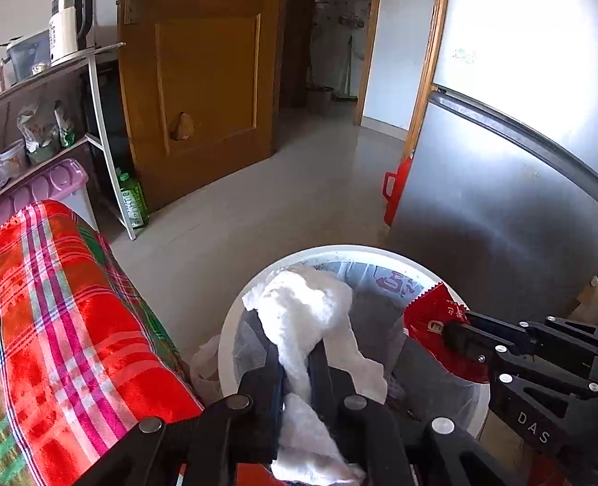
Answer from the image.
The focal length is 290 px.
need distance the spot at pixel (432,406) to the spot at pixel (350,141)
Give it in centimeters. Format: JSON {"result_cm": 193.5}
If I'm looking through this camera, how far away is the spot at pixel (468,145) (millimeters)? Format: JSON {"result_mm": 445}
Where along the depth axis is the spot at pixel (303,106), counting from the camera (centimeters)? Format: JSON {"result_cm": 264.0}
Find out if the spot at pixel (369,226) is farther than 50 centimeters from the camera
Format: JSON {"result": true}
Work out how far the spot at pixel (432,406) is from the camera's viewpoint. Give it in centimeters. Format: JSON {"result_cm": 24.9}
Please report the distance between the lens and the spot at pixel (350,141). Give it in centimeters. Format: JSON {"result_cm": 194.3}
